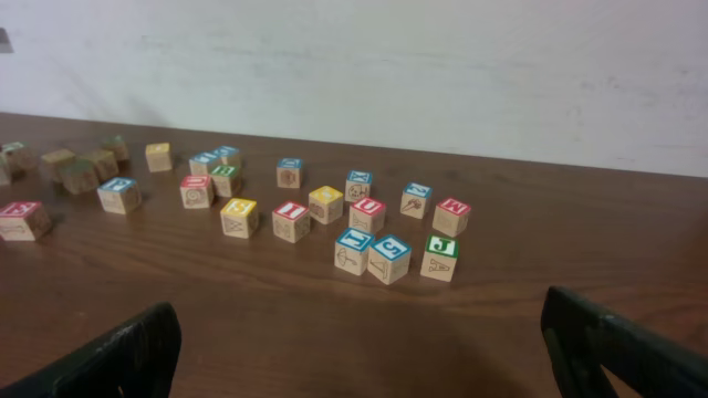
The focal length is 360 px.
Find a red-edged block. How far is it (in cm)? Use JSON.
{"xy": [367, 210], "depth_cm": 39.3}
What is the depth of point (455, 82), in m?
0.555
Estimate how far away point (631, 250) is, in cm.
40.7
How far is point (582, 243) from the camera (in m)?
0.412
